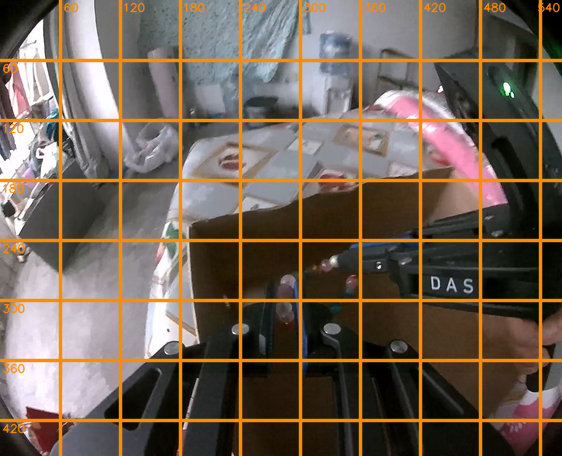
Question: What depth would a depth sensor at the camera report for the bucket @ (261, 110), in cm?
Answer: 132.6cm

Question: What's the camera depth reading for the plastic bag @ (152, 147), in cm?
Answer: 116.1cm

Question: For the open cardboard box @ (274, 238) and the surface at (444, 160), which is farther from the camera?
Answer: The surface at (444, 160)

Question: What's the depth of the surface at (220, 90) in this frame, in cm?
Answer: 146.1cm

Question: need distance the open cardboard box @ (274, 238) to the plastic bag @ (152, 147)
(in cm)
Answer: 141.4cm

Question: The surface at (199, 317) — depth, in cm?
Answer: 12.0cm

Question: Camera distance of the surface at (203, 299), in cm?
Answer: 14.0cm

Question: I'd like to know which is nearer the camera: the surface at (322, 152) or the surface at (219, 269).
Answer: The surface at (219, 269)

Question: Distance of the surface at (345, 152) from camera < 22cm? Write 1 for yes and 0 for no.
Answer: 0

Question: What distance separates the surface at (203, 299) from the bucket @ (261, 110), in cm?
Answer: 150.7cm

